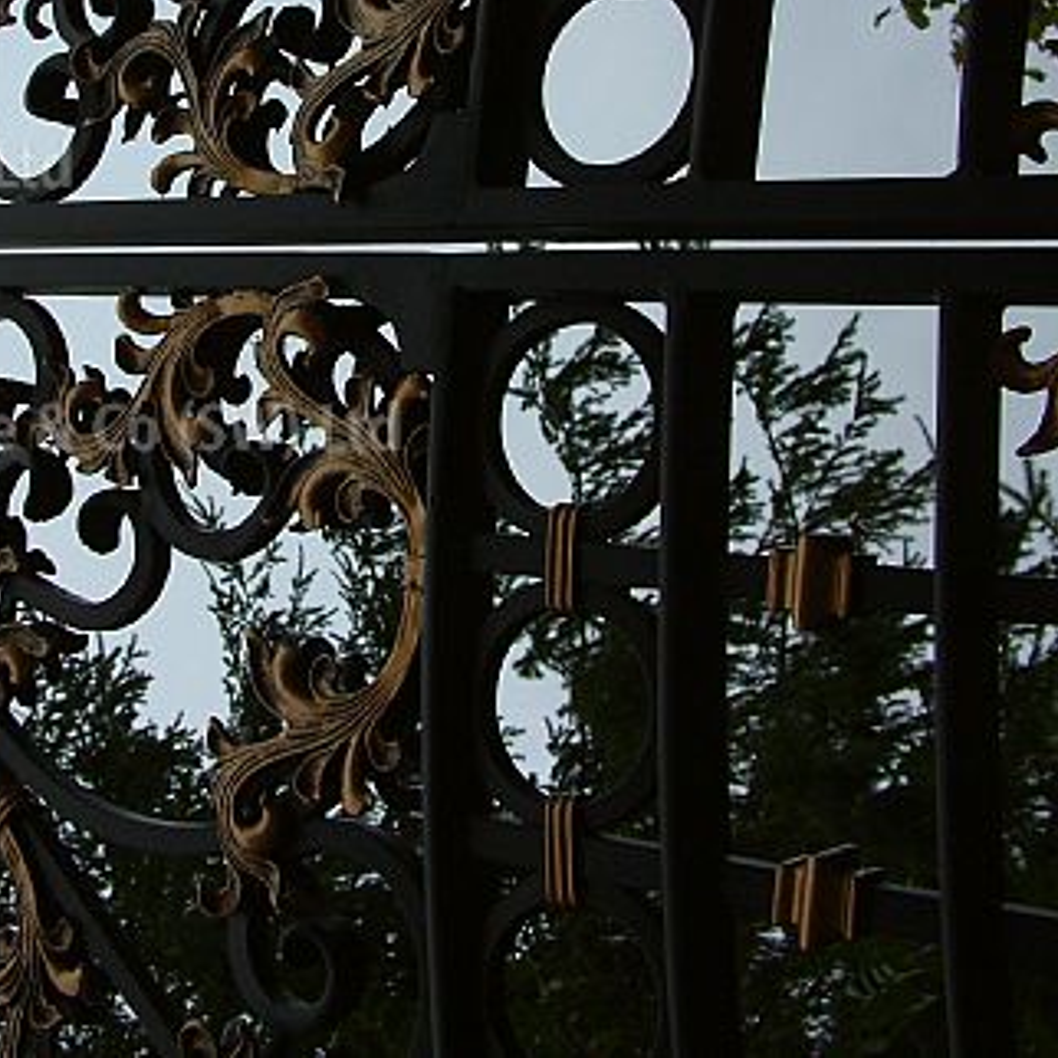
The longest measurement of the gold leaf ornament at column 323, row 497 is around 0.34 metres.
The range from the camera to the gold leaf ornament at column 323, row 497 is 1.97 metres.
